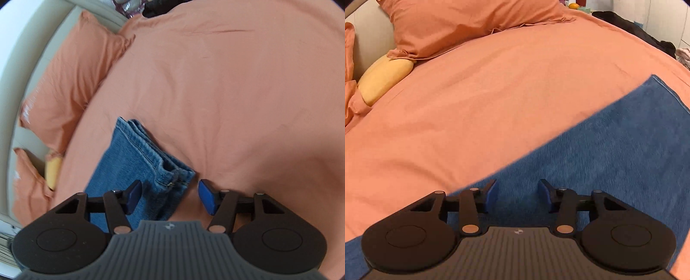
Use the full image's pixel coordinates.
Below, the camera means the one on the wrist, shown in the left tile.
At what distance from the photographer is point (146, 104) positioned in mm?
238

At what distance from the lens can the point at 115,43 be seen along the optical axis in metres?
0.534

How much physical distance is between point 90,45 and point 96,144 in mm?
484

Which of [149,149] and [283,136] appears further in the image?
[149,149]

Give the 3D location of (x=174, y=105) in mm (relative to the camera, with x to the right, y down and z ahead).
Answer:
(1, -49, 188)

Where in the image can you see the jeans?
(133, 161)

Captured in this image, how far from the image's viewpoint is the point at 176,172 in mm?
128

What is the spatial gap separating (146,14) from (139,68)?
13.46 inches

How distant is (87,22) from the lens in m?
0.520

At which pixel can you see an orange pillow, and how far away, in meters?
[71, 86], 0.544 meters

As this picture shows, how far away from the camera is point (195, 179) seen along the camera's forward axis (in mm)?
134

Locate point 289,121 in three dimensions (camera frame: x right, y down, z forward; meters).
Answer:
(0.083, -0.018, 0.092)

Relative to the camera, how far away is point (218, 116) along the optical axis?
0.457 ft

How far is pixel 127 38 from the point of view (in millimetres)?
555

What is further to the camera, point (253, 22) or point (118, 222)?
point (253, 22)

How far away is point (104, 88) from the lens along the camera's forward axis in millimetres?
491

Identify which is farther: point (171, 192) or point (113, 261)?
point (171, 192)

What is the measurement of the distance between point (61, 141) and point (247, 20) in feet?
2.517

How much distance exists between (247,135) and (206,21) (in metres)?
0.222
